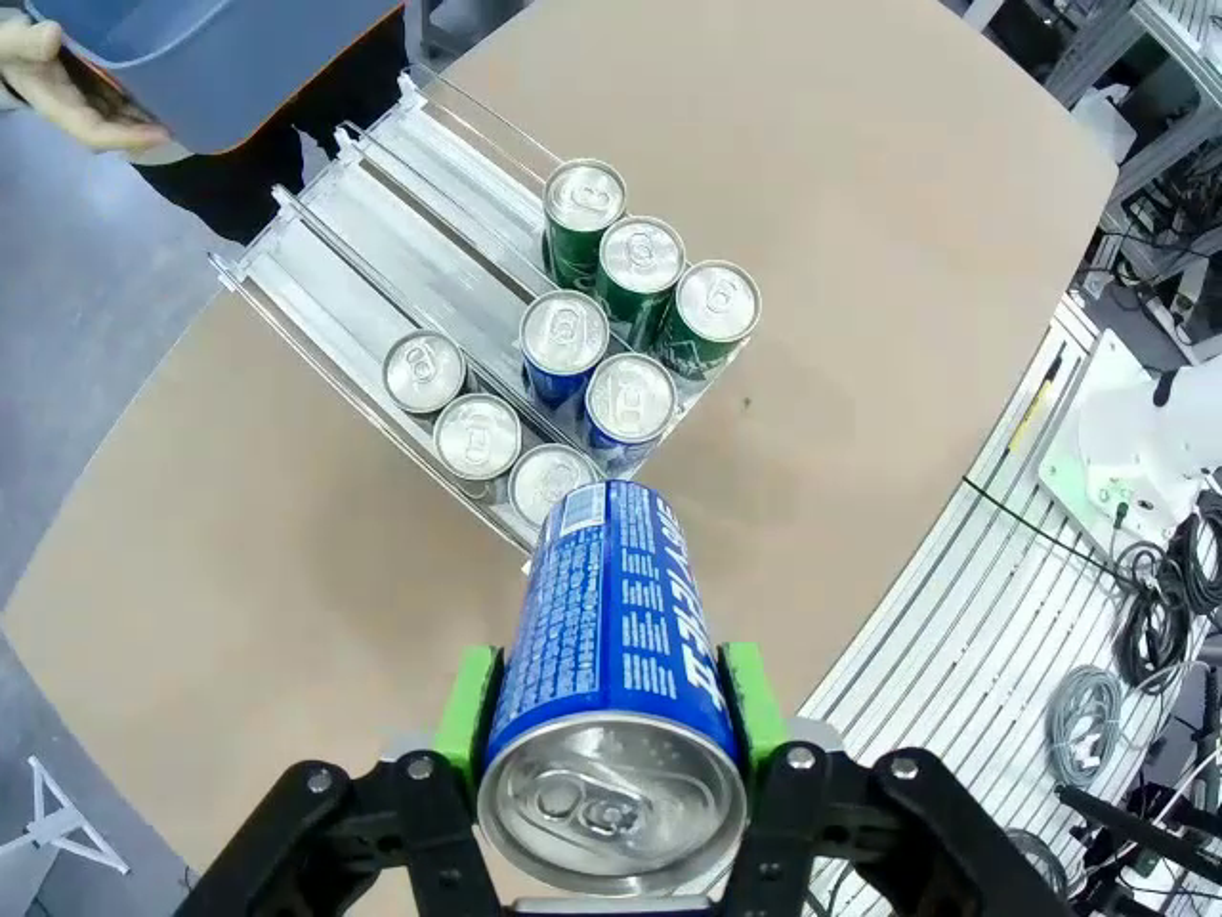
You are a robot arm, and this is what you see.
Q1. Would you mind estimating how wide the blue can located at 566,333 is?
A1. 49 millimetres

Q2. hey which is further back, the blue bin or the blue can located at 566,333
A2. the blue can

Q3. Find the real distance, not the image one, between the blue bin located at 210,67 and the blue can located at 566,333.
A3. 243 millimetres

